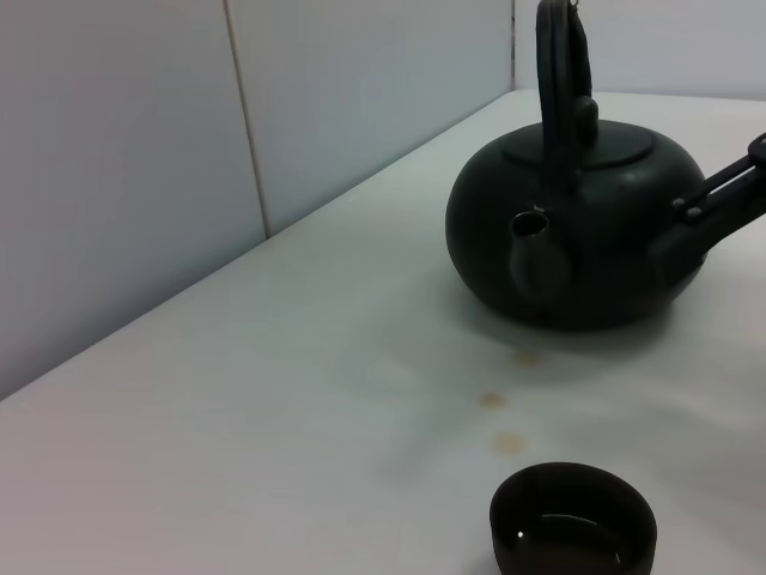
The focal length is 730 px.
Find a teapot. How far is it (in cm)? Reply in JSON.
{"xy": [583, 218], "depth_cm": 33.0}
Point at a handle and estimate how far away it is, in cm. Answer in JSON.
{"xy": [570, 110], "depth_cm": 32.4}
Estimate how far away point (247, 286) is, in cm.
44.9
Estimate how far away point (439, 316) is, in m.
0.396
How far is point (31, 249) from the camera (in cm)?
37.6
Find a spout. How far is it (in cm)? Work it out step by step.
Location: (541, 268)
Endpoints: (510, 270), (558, 246)
Size in the image = √((558 - 510)² + (270 - 246)²) = 54 px
Actual size ≈ 2.5 cm
Depth = focal length · actual size / size in the image = 730 · 2.5 / 54 = 33.8 cm
